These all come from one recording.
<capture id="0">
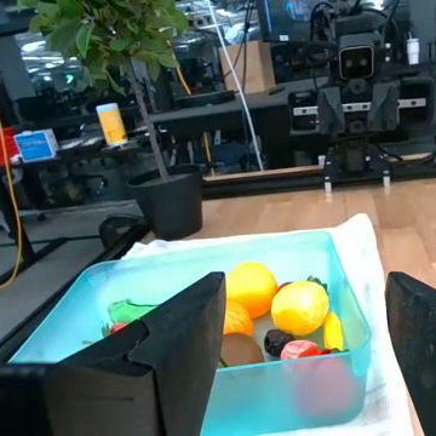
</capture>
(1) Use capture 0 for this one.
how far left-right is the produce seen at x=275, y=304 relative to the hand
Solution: 0.008m to the left
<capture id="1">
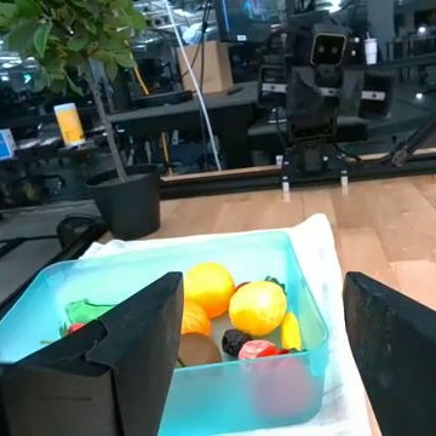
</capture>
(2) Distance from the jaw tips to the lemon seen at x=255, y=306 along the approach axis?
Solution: about 0.187m
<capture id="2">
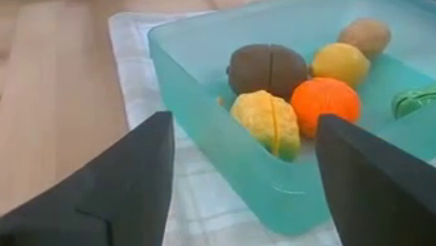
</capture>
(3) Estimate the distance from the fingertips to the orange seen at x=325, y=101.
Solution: about 0.222m
